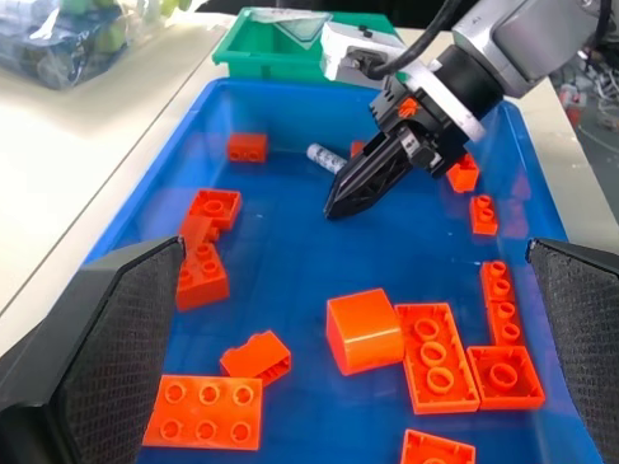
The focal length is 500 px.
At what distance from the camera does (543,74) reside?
26.2 cm

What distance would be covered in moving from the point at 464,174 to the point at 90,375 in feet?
1.061

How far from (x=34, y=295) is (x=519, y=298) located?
10.91 inches

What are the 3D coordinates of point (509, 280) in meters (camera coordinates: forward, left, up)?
(0.285, -0.114, -0.028)

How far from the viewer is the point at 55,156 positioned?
0.406 metres

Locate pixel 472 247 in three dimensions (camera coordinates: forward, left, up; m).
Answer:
(0.319, -0.104, -0.010)

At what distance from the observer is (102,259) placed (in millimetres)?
81

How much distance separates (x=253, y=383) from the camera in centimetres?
22.4

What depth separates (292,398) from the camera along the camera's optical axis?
24.0 centimetres

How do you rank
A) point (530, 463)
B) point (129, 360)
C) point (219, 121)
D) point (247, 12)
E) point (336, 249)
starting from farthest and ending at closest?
point (247, 12) > point (219, 121) > point (336, 249) > point (530, 463) > point (129, 360)

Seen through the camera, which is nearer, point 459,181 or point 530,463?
point 530,463

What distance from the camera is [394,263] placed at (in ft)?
1.008

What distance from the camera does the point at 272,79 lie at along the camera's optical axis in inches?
15.05

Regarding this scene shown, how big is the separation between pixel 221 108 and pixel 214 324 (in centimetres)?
18.0

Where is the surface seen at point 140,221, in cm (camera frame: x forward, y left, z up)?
(26.5, 9.0, 0.5)

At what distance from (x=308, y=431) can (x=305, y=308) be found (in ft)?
0.234

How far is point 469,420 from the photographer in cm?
23.1

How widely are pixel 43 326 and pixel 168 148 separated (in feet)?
0.826

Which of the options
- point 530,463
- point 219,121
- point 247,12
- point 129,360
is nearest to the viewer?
point 129,360

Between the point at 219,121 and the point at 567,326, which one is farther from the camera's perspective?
the point at 219,121

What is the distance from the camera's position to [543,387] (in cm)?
23.1

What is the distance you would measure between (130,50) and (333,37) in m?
0.379

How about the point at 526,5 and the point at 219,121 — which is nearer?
the point at 526,5
